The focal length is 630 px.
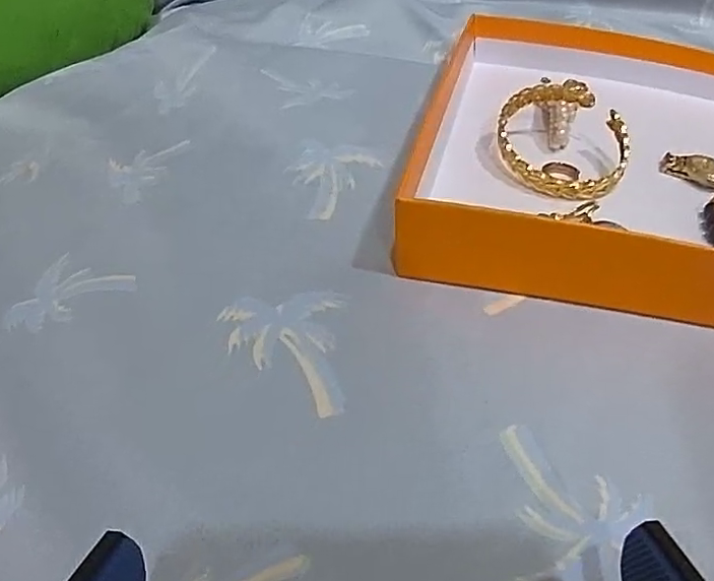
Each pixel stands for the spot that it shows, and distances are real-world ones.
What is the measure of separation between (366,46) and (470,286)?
22.3 centimetres

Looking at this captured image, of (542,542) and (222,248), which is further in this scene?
(222,248)

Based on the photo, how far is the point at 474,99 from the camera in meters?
0.314

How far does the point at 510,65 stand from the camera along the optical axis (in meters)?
0.345

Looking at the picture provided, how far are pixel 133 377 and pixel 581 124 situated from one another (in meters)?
0.239

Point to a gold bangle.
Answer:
(566, 156)

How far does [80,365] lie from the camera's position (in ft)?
0.605

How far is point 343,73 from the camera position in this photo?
0.336 metres

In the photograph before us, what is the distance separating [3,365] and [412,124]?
0.209m

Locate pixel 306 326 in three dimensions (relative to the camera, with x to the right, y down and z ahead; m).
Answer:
(-0.016, 0.011, 0.193)

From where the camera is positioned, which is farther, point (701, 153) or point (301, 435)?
point (701, 153)

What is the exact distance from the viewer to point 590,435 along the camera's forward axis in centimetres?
15.6

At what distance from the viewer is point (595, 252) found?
181 mm

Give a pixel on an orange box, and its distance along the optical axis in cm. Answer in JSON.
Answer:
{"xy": [662, 278], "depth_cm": 17.8}

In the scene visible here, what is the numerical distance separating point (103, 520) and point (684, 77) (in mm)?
360

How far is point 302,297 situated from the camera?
0.671 ft

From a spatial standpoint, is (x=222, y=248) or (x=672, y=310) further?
(x=222, y=248)

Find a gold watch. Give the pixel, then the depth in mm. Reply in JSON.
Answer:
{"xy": [693, 167], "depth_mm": 250}

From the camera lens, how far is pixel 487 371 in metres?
0.176

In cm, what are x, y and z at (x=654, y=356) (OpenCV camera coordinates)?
(9.2, 1.9, 17.7)
